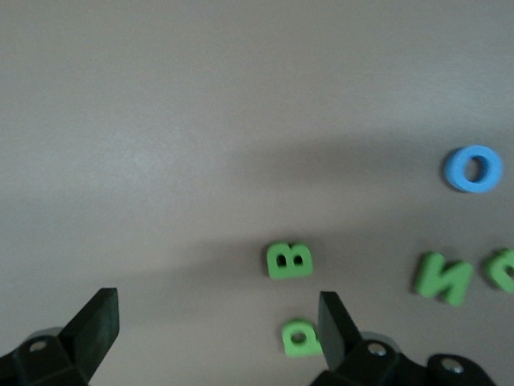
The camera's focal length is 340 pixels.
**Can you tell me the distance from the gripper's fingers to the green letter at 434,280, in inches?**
6.8 in

